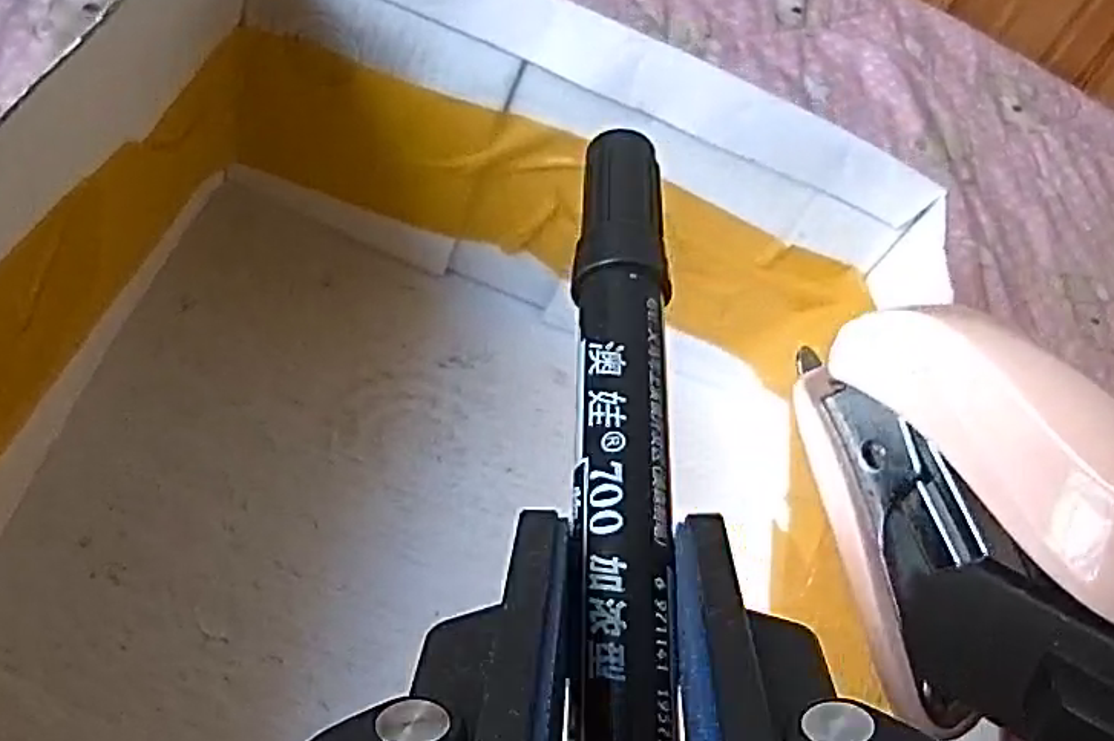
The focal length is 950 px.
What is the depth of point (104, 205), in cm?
22.3
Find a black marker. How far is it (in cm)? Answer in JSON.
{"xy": [619, 444], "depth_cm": 12.7}
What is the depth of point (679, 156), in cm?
27.4
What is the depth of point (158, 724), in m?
0.207
